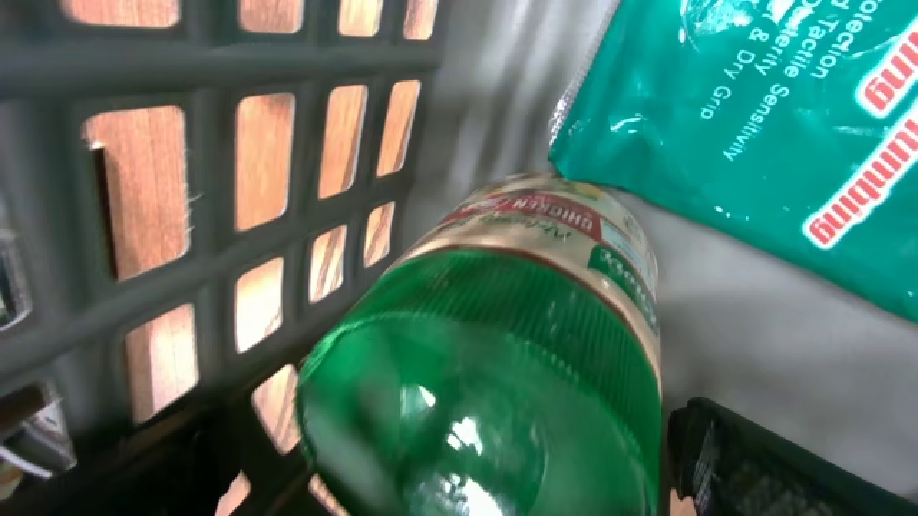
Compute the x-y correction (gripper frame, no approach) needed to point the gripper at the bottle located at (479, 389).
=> Right 0.4 centimetres / up 2.3 centimetres.
